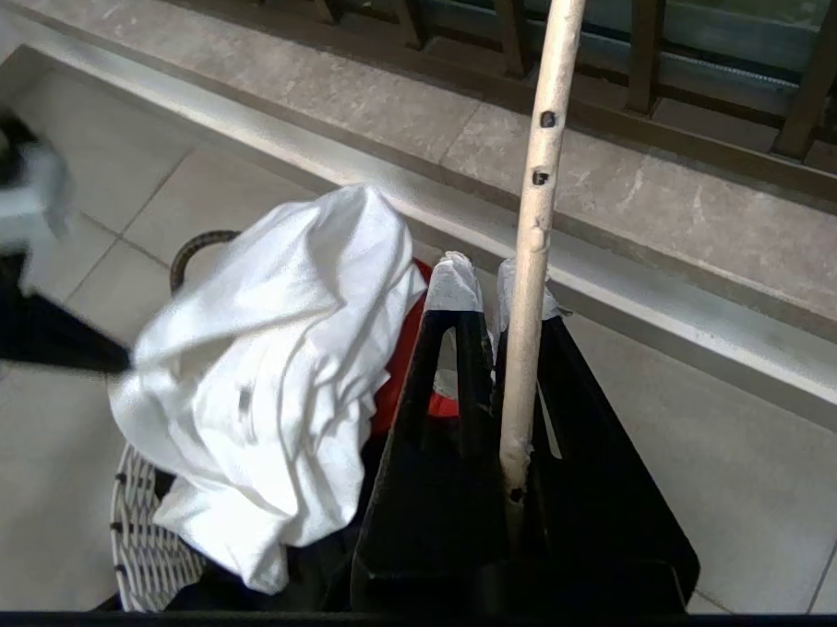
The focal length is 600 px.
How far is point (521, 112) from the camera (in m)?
0.63
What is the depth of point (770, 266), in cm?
50.3
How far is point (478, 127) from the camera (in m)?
0.65
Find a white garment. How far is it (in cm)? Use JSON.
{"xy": [243, 404], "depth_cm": 40.4}
